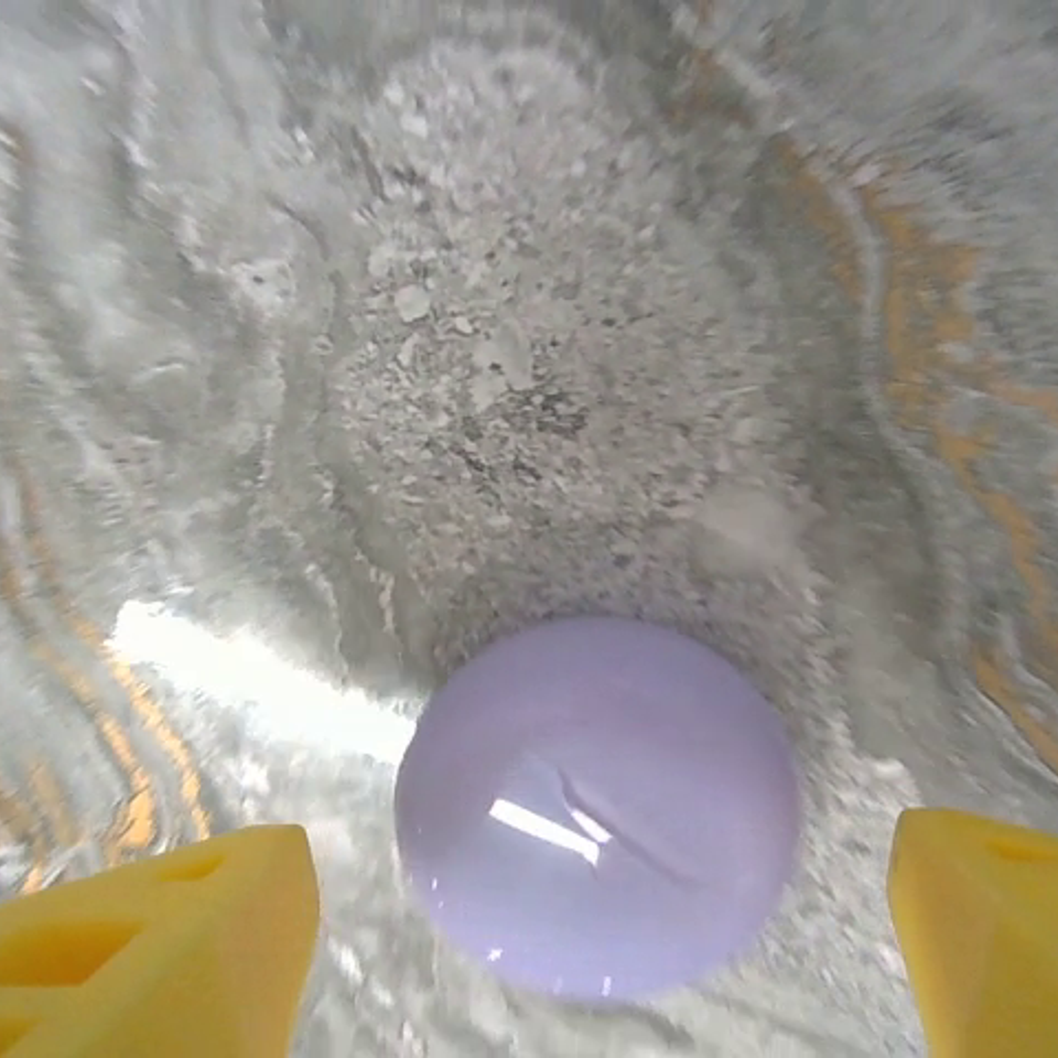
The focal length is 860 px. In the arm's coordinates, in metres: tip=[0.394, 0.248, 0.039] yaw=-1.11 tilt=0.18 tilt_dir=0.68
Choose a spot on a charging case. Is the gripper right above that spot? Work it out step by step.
Charging case: at (594, 805)
Spot straight below the gripper: (601, 842)
Error right in the image ~ -0.001 m
Error up in the image ~ 0.004 m
Image right, in the arm's axes = (cos(yaw), sin(yaw)) = (cos(-1.11), sin(-1.11)) = (0.445, -0.896)
Image up, in the arm's axes = (-sin(yaw), cos(yaw)) = (0.896, 0.445)
Move = error right * image right + error up * image up = -0.001 * (0.445, -0.896) + 0.004 * (0.896, 0.445) = (0.003, 0.003) m
New position = tip + move = (0.394, 0.248) + (0.003, 0.003) = (0.397, 0.251) m
Distance to move = sqrt(0.003**2 + 0.003**2) = 0.004 m
Lined up (within 0.02 m)? 0.004 < 0.02, so yes
